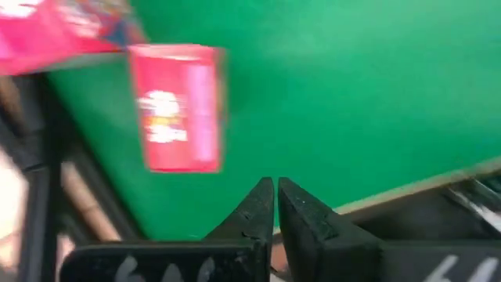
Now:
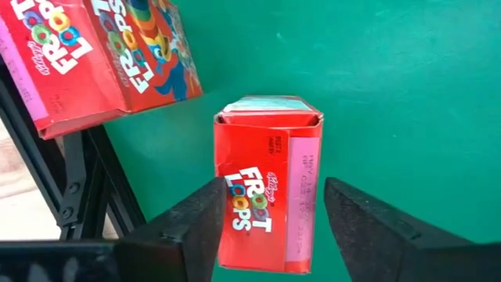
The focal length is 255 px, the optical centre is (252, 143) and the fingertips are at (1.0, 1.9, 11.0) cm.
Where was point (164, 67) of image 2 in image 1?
[108, 20]
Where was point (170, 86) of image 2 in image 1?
[119, 36]
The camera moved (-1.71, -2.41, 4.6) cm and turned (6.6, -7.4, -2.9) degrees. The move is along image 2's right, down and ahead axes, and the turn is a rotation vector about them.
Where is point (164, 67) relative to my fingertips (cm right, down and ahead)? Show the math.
In image 1: (108, 20)
Lens distortion: small, but the parallax is too slight for a reliable depth
Estimated depth ~ 14.9 cm
Right of the camera = (x - centre x) * depth / focal length = (164 - 252) * 14.9 / 255 = -5.1 cm
Down from the camera = (y - centre y) * depth / focal length = (67 - 143) * 14.9 / 255 = -4.4 cm
From the fingertips = (right, down, depth) - fingertips = (-5.1, -4.4, 14.9) - (1.0, 1.9, 11.0) = (-6.1, -6.3, 3.9) cm
If I closed now, would that point be between the fingertips? no
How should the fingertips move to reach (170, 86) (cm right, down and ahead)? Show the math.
In image 1: (119, 36)
Lens distortion: small, but the parallax is too slight for a reliable depth
Estimated depth ~ 15.0 cm
Right of the camera = (x - centre x) * depth / focal length = (170 - 252) * 15.0 / 255 = -4.8 cm
Down from the camera = (y - centre y) * depth / focal length = (86 - 143) * 15.0 / 255 = -3.4 cm
From the fingertips = (right, down, depth) - fingertips = (-4.8, -3.4, 15.0) - (1.0, 1.9, 11.0) = (-5.8, -5.3, 4.0) cm
If I closed now, would that point be between the fingertips? no
